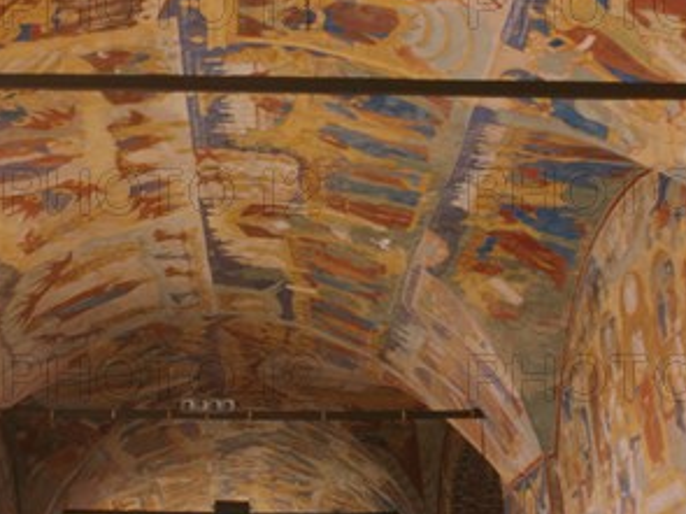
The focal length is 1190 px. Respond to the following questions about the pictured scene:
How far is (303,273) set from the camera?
49.8ft

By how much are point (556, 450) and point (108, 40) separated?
7149mm

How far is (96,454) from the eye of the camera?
22253mm

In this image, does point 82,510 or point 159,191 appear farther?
point 82,510

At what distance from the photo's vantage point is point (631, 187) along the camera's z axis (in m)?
11.0

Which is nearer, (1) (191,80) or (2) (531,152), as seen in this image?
(1) (191,80)

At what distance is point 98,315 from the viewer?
634 inches

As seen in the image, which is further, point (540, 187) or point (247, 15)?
point (540, 187)

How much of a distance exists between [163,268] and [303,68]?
5.86m

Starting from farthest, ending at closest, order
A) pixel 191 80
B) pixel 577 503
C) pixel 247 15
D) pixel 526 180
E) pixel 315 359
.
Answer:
pixel 315 359
pixel 577 503
pixel 526 180
pixel 247 15
pixel 191 80

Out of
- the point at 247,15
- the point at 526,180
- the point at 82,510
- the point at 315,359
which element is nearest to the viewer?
the point at 247,15

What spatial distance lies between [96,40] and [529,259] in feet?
17.3

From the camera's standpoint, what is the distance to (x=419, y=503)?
2347 cm

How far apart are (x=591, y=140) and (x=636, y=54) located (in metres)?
1.51

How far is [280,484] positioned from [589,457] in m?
15.9

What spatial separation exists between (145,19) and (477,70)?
263cm

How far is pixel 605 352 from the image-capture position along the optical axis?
12095 millimetres

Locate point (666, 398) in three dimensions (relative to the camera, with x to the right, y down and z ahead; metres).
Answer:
(2.76, 1.22, 10.58)

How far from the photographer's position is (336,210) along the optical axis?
1306cm

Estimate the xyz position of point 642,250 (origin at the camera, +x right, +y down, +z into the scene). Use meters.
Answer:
(2.64, -0.06, 10.90)

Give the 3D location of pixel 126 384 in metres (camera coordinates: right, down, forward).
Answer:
(-3.59, 2.13, 19.61)

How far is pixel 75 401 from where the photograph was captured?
19.2 m

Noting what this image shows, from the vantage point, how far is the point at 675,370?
10396 mm
